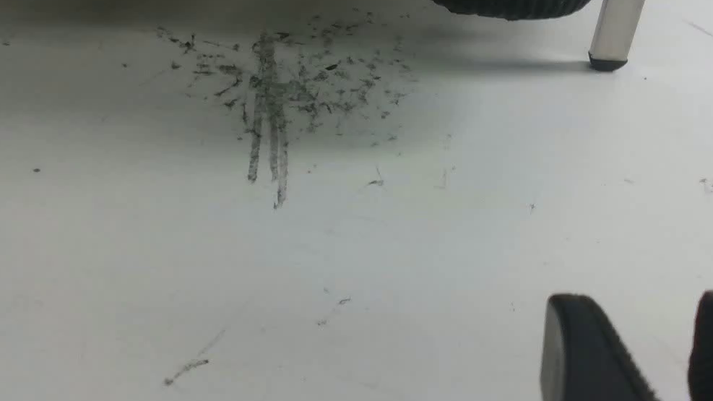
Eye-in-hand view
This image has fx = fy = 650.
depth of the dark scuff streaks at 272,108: 349 mm.
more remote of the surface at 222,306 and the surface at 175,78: The surface at 175,78.
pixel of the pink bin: No pink bin in view.
